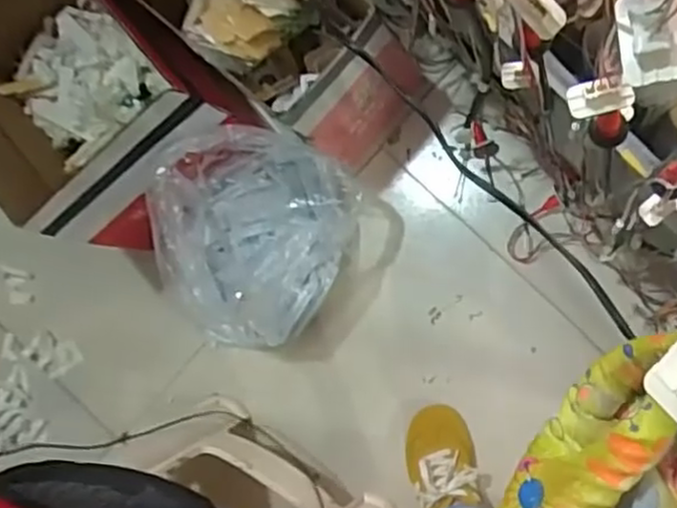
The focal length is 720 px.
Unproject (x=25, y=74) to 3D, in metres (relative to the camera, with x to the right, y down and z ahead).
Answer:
(-0.453, -0.264, 1.265)

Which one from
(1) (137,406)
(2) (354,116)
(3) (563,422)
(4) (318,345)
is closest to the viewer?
(3) (563,422)

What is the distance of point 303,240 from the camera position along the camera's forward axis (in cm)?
103.1

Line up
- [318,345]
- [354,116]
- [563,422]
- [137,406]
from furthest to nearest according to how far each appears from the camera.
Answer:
1. [137,406]
2. [318,345]
3. [354,116]
4. [563,422]

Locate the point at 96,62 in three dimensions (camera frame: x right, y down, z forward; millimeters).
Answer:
(-341, -279, 1217)

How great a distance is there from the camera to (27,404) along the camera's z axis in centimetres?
125.3

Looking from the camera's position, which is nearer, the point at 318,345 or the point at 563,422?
the point at 563,422

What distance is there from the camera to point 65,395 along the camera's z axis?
125.0 centimetres

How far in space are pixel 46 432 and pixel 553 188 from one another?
2.836ft

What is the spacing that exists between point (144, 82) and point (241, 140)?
0.960 feet

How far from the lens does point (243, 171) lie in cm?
105.3

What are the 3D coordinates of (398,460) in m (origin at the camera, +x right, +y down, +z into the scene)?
(0.089, 0.303, 1.045)

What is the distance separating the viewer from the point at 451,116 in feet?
3.60

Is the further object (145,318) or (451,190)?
(145,318)

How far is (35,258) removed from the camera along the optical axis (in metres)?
1.27

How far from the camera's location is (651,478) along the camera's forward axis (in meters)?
0.28

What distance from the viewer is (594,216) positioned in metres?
0.93

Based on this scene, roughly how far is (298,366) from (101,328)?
1.077ft

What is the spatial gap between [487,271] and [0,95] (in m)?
0.77

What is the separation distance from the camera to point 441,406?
3.249ft

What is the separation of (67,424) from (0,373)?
15.9cm

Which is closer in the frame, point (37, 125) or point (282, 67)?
point (282, 67)

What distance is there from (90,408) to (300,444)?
0.37 m
